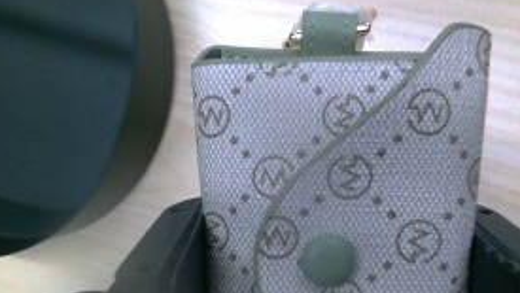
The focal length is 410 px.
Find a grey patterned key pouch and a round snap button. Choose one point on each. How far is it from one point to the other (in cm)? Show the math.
Grey patterned key pouch: pixel (341, 127), depth ≈ 6.9 cm
Round snap button: pixel (326, 263), depth ≈ 6.8 cm
Offset in the image plane ≈ 2.3 cm
Depth offset = 6.9 - 6.8 = 0.1 cm
Straight-line distance = sqrt(offset in the image plane^2 + depth offset^2) = sqrt(2.3^2 + 0.1^2) = 2.3 cm
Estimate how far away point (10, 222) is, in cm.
17.9
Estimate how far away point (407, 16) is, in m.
0.147
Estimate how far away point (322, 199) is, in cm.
6.8
